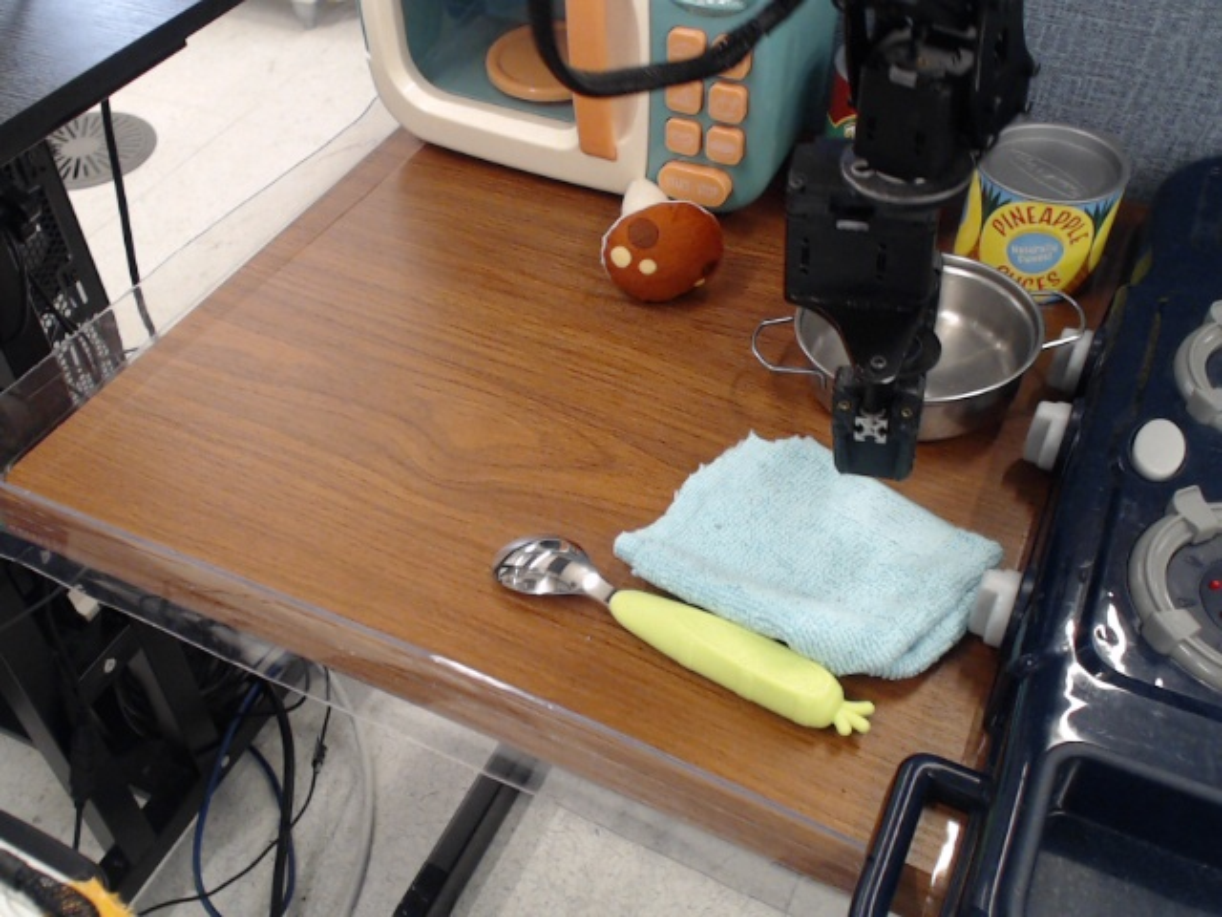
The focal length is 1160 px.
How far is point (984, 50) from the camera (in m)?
0.310
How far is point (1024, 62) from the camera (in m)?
0.338
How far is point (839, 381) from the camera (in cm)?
38.0
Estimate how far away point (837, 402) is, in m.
0.381
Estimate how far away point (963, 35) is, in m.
0.311
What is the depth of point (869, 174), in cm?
35.5
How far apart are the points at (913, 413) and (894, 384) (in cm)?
1.3
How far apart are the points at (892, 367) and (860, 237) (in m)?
0.043
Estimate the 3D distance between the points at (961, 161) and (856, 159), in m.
0.031
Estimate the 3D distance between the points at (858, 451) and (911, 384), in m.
0.040
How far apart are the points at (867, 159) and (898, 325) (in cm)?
5.4
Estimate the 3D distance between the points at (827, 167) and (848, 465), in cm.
10.7
